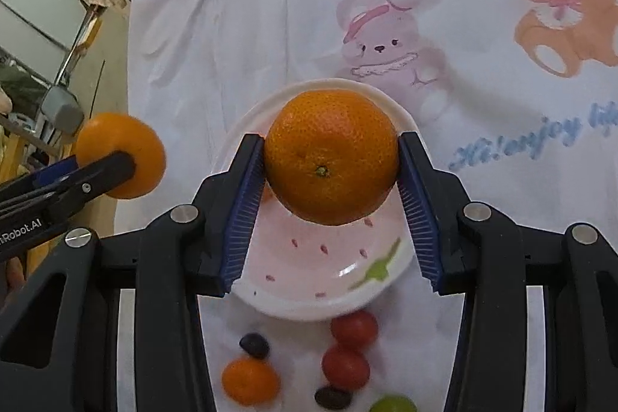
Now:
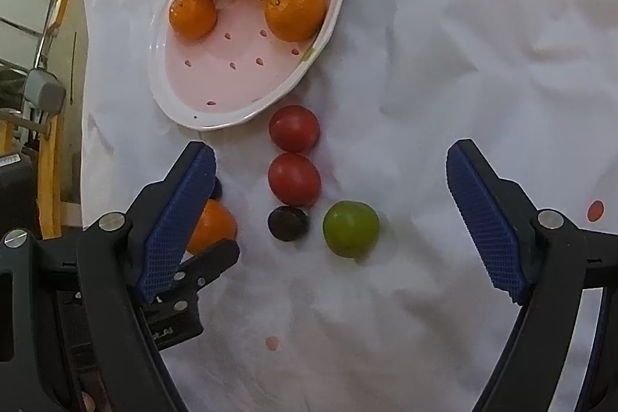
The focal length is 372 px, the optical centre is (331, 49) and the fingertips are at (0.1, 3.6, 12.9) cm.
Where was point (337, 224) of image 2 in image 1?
out of view
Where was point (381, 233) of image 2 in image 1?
out of view
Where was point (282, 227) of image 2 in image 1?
[326, 399]
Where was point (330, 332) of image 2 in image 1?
out of view
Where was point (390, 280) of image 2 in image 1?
out of view
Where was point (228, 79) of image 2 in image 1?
[289, 256]
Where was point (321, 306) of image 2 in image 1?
out of view
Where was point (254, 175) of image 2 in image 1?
[304, 347]
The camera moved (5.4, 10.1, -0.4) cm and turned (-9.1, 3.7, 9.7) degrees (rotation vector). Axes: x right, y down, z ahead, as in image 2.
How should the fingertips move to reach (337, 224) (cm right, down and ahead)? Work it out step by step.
Match in image 1: out of view, so can't triangulate
Depth by eye ≈ 18.5 cm
Right of the camera ≈ 0.3 cm
Down from the camera ≈ 9.4 cm
Offset = (right, down, depth) - fingertips = (0.3, 9.4, 18.5) - (0.1, 3.6, 12.9) = (0.2, 5.8, 5.6) cm
Between the fingers? no
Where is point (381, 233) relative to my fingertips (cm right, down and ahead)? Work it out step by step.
Match in image 1: out of view, so can't triangulate
Depth by eye ≈ 18.5 cm
Right of the camera ≈ 2.7 cm
Down from the camera ≈ 10.1 cm
Offset = (right, down, depth) - fingertips = (2.7, 10.1, 18.5) - (0.1, 3.6, 12.9) = (2.6, 6.5, 5.6) cm
Between the fingers? no
